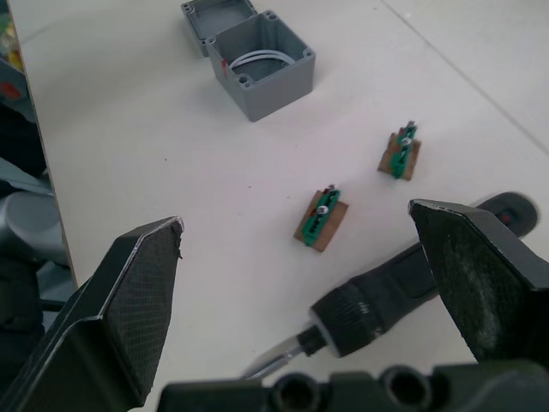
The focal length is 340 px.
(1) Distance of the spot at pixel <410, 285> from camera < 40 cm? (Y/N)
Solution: Y
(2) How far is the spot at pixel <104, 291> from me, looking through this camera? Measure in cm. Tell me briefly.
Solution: The spot at pixel <104, 291> sits 6.3 cm from the camera.
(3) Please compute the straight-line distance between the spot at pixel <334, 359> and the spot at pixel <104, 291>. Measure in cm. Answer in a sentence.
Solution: The straight-line distance between the spot at pixel <334, 359> and the spot at pixel <104, 291> is 19.0 cm.
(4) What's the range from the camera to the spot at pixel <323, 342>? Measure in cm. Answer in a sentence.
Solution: The spot at pixel <323, 342> is at a depth of 20.5 cm.
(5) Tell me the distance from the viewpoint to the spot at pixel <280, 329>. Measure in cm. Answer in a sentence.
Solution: The estimated depth of the spot at pixel <280, 329> from the camera is 22.7 cm.
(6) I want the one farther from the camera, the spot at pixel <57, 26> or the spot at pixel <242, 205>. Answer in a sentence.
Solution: Between the spot at pixel <57, 26> and the spot at pixel <242, 205>, the greater distance from the camera belongs to the spot at pixel <57, 26>.
